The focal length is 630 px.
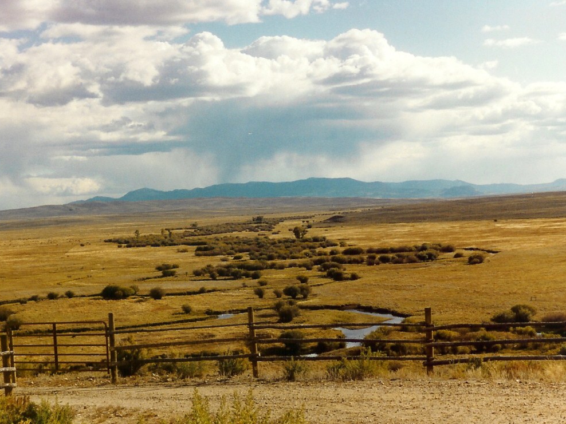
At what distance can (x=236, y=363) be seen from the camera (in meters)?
18.0

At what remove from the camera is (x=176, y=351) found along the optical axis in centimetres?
2687

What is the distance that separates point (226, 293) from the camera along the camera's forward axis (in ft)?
150

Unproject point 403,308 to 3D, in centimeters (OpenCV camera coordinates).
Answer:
(697, 557, 3642)

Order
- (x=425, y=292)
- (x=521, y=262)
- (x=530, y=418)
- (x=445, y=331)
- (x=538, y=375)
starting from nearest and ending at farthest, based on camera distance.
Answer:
(x=530, y=418)
(x=538, y=375)
(x=445, y=331)
(x=425, y=292)
(x=521, y=262)

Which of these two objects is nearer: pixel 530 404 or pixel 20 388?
pixel 530 404

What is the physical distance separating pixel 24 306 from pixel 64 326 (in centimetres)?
968

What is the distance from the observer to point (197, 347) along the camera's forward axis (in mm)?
27966

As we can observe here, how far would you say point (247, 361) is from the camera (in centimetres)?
2062

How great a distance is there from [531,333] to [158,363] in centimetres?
1675

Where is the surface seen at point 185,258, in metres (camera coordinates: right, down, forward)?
(-12.03, 5.73, 77.95)

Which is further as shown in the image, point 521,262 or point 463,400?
point 521,262

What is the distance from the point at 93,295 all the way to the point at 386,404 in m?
39.2

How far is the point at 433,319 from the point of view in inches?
1243

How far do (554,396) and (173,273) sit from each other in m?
49.8

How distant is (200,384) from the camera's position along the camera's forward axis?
15688mm

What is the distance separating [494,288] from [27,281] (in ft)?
138

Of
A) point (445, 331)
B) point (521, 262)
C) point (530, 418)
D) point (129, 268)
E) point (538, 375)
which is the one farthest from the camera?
point (129, 268)

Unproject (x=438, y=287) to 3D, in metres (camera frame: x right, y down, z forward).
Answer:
(10.45, 5.09, 42.32)

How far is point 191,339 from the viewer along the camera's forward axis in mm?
29988

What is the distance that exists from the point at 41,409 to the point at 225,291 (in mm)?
36411

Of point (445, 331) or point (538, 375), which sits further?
point (445, 331)

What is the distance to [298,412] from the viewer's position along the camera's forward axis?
938 cm
